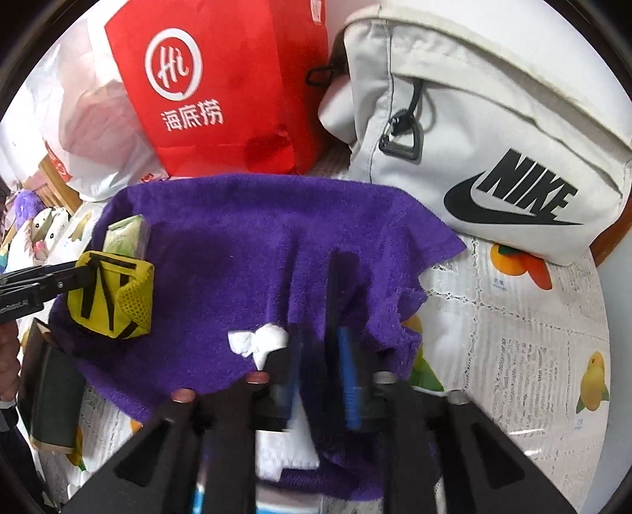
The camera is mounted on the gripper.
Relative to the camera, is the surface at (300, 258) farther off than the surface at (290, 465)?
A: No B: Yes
B
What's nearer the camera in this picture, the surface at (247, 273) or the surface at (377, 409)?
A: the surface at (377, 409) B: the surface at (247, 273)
A
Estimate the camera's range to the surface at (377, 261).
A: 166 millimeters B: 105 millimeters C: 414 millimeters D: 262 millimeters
A
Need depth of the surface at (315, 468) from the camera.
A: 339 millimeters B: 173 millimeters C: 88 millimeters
C
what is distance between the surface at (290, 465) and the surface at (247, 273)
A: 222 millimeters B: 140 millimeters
B
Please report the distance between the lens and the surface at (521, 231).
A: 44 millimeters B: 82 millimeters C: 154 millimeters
C
